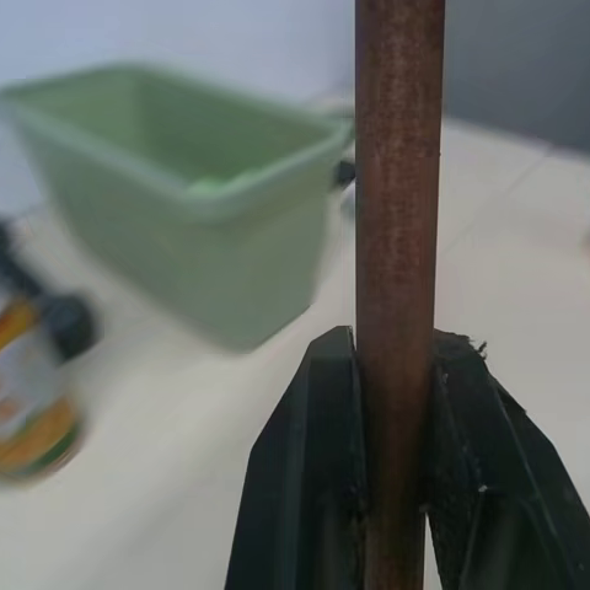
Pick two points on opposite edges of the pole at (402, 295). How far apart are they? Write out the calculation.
True span ≈ 1.2 cm
Opposite edges: (357, 295), (433, 295)
Span in the image = 433 − 357 = 76 px
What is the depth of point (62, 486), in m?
0.278
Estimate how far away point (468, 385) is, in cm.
7.1
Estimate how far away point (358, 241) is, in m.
0.075
